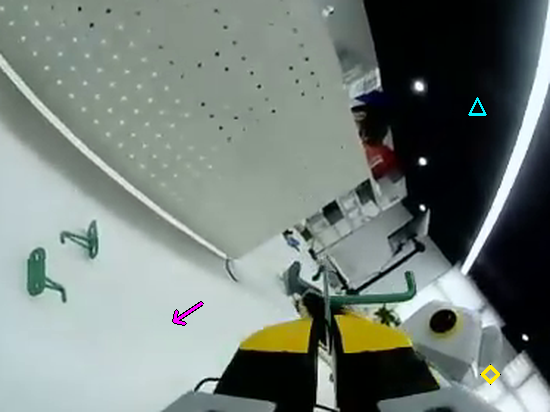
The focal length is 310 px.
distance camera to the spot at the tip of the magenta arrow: 37 cm
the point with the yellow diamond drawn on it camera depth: 390 cm
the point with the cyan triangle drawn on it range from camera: 264 cm
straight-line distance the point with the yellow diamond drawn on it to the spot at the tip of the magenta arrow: 594 cm
